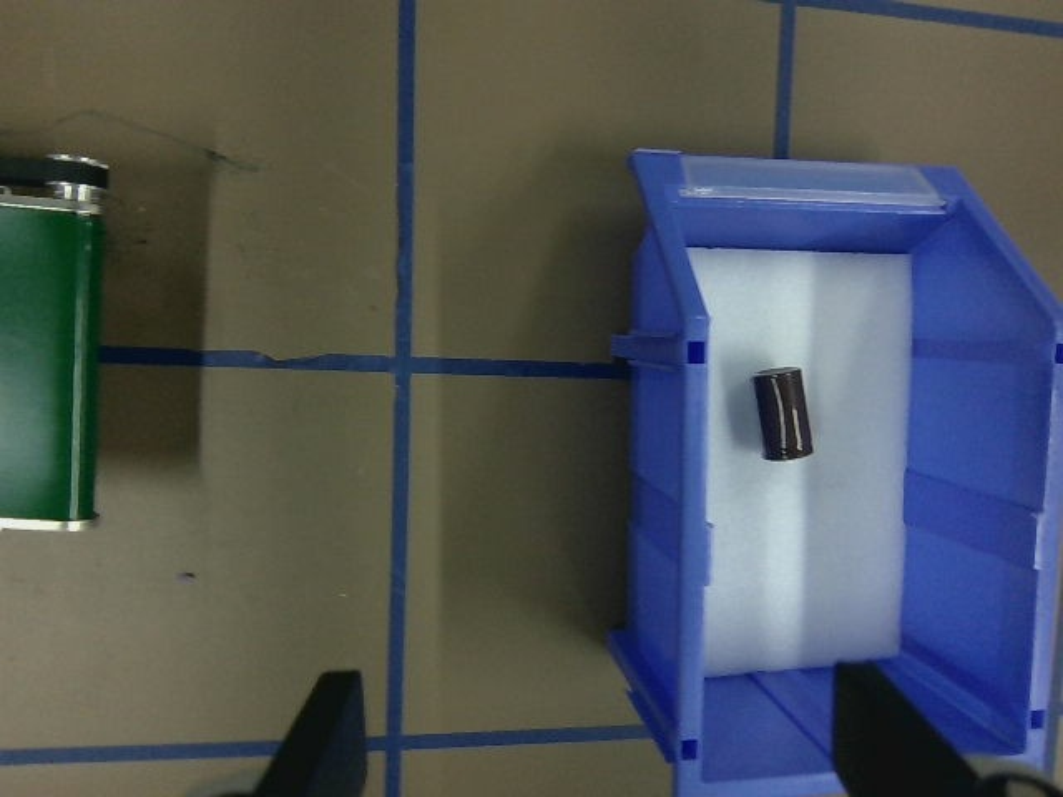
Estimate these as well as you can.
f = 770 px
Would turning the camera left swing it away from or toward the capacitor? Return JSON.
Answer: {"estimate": "away from"}
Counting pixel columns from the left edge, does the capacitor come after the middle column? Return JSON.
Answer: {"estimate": "yes"}
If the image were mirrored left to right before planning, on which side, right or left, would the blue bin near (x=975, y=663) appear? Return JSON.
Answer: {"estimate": "left"}
